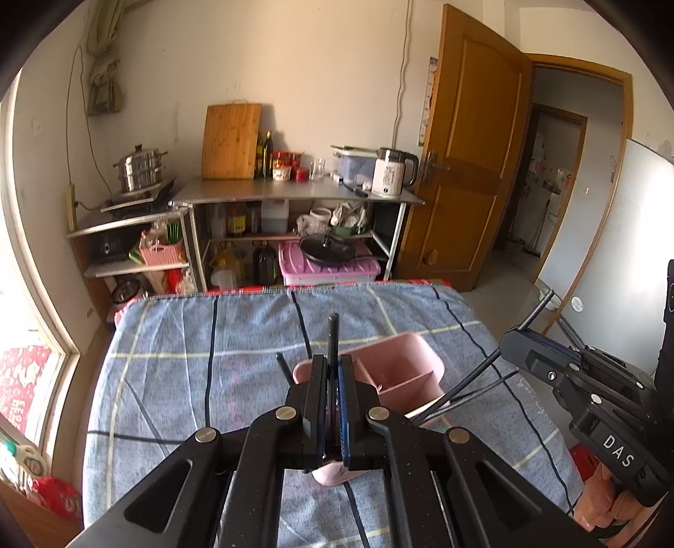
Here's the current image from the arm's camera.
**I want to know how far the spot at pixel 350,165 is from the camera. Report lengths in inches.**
49.6 in

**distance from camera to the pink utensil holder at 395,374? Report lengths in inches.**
12.0 in

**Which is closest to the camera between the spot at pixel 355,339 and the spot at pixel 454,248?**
the spot at pixel 355,339

